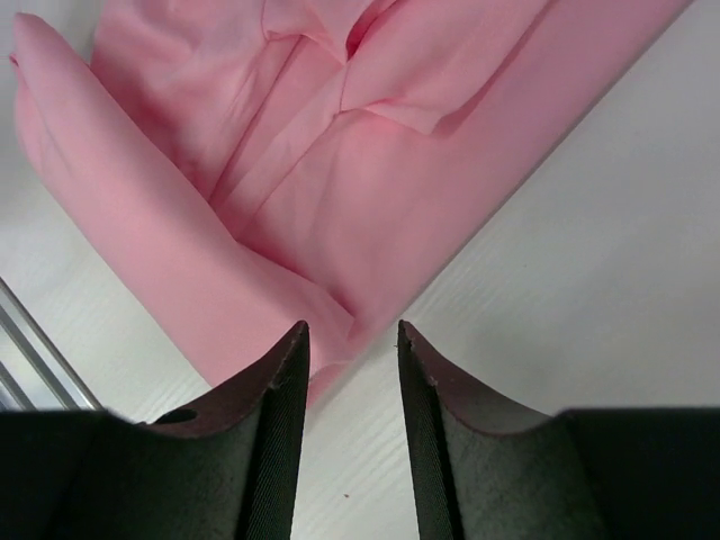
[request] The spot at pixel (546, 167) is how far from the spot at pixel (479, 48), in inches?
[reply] Looks like 2.4 in.
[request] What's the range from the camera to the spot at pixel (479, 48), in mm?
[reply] It's 197 mm away.
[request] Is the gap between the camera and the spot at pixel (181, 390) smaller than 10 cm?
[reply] no
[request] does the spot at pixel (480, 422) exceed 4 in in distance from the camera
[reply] no
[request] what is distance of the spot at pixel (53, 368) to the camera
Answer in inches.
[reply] Roughly 11.4 in.
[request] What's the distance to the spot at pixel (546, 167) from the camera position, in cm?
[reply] The camera is 19.8 cm from the spot at pixel (546, 167).
